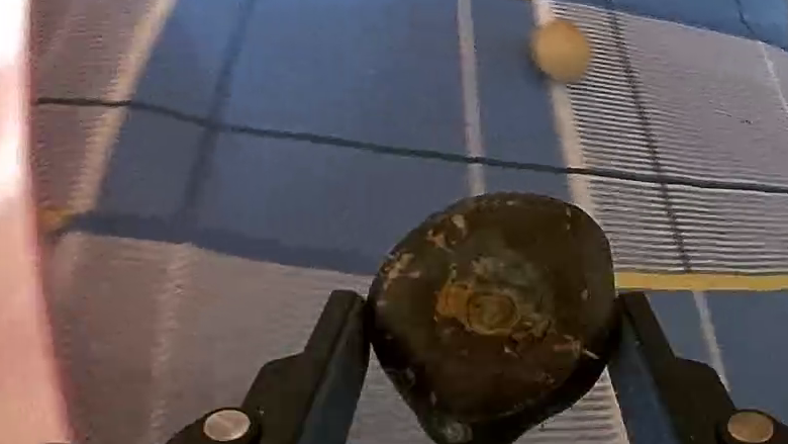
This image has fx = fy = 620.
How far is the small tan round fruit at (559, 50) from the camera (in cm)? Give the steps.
Physical size ~ 2.8 cm
Edge pixels: (534, 28), (585, 72)
Apparent size = sqrt((585 - 534)**2 + (72 - 28)**2) = 67 px
Distance = focal length * physical size / apparent size = 620 * 2.8 / 67 = 25.9 cm
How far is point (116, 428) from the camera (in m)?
0.129
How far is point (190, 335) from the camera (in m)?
0.153
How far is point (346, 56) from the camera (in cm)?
24.0
